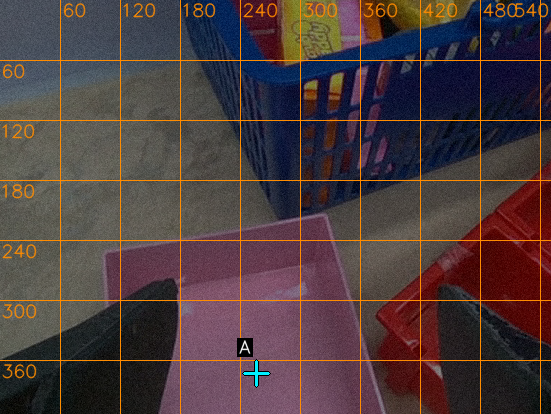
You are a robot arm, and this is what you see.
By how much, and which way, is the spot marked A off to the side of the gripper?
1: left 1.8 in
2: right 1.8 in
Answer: 1
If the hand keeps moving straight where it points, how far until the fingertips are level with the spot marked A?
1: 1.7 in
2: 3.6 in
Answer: 2
